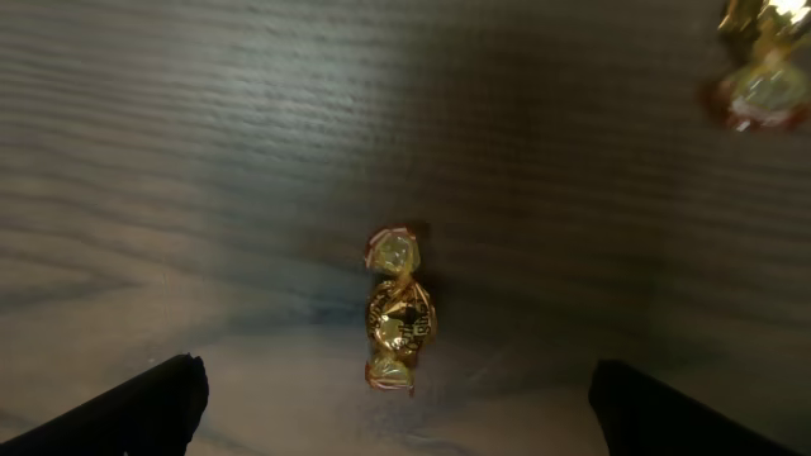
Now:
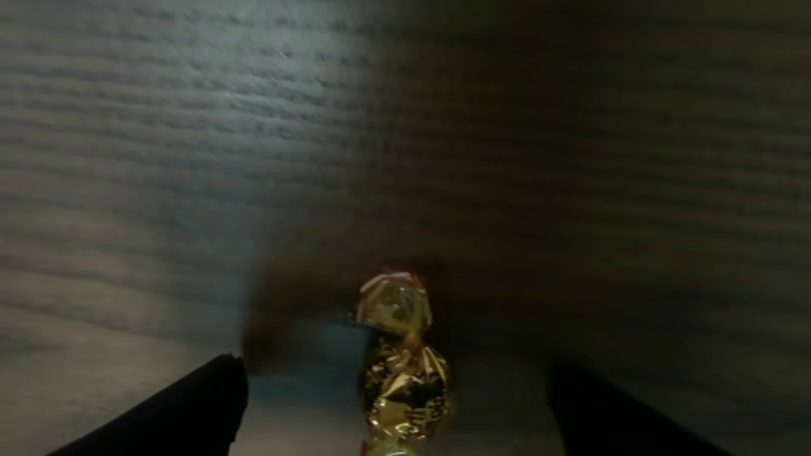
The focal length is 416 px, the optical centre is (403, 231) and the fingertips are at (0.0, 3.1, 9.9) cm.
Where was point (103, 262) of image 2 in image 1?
[177, 217]
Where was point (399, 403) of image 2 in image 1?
[396, 319]
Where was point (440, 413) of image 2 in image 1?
[424, 329]
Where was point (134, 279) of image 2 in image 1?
[200, 231]
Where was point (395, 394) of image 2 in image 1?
[393, 314]
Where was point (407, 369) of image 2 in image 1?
[401, 297]
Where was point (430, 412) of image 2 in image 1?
[417, 328]
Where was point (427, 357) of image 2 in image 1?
[415, 289]
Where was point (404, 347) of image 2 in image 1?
[400, 281]
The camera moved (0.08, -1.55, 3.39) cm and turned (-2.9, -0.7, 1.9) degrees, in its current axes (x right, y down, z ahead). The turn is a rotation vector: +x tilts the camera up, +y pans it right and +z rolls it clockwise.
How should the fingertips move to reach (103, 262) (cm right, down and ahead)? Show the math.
In image 1: (177, 217)
Lens distortion: small
Corrected for the turn = (177, 217) rotated by (2.9, 0.7, -1.9) degrees = (182, 203)
Disparity in x = 182 - 103 = 79 px
Pixels from centre = 182 - 403 = -221 px
Depth = (focal length * move right - pixels from centre * move ahead) / disparity = (416 * 0.08 - (-221) * 3.39) / 79 = (33.28 - (-749.19)) / 79 = 782.47 / 79 = 9.9 cm
Right of the camera = (x - centre x) * depth / focal length = (103 - 403) * 9.9 / 416 = -7.1 cm
Down from the camera = (y - centre y) * depth / focal length = (262 - 231) * 9.9 / 416 = 0.7 cm
From the fingertips = (right, down, depth) - fingertips = (-7.1, 0.7, 9.9) - (0.0, 3.1, 9.9) = (-7.1, -2.4, 0.0) cm
If I closed now, would that point be between the fingertips? no
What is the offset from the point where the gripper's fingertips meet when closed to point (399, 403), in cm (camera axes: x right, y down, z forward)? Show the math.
In image 1: (396, 319)
Lens distortion: small
Corrected for the turn = (396, 319) rotated by (2.9, 0.7, -1.9) degrees = (404, 297)
Disparity in y = 297 - 403 = -106 px
Pixels from centre = 297 - 231 = 66 px
Depth = (focal length * move down - pixels from centre * move ahead) / disparity = (416 * (-1.55) - 66 * 3.39) / (-106) = (-644.8 - 223.74) / (-106) = -868.54 / (-106) = 8.2 cm
Right of the camera = (x - centre x) * depth / focal length = (399 - 403) * 8.2 / 416 = -0.1 cm
Down from the camera = (y - centre y) * depth / focal length = (403 - 231) * 8.2 / 416 = 3.4 cm
From the fingertips = (right, down, depth) - fingertips = (-0.1, 3.4, 8.2) - (0.0, 3.1, 9.9) = (-0.1, 0.3, -1.7) cm
If I closed now, would that point be between the fingertips? yes
